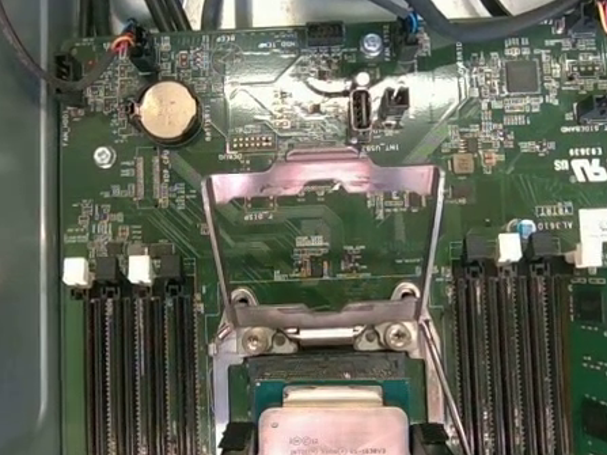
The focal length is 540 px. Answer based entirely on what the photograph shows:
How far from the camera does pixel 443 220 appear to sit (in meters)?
0.183

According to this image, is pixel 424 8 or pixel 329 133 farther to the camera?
pixel 329 133

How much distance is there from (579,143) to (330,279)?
0.097 metres

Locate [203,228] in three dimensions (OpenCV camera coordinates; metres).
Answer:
(-0.034, 0.000, 0.185)

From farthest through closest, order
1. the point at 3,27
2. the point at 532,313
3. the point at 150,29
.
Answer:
the point at 150,29
the point at 532,313
the point at 3,27

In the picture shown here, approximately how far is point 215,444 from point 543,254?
121 mm

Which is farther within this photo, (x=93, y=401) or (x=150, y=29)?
(x=150, y=29)

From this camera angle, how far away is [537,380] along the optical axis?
0.572 ft

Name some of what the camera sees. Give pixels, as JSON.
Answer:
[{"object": "raised cpu cover", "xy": [325, 171]}]

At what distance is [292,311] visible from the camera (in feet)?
0.585

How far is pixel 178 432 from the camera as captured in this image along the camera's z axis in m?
0.177

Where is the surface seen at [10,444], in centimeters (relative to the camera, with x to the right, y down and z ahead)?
(-8.6, 6.4, 15.5)

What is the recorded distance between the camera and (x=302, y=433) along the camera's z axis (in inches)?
5.95

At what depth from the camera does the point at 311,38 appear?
0.612 ft

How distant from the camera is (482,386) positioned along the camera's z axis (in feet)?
0.578

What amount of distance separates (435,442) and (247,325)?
6.9 cm

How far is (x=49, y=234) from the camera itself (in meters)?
0.181
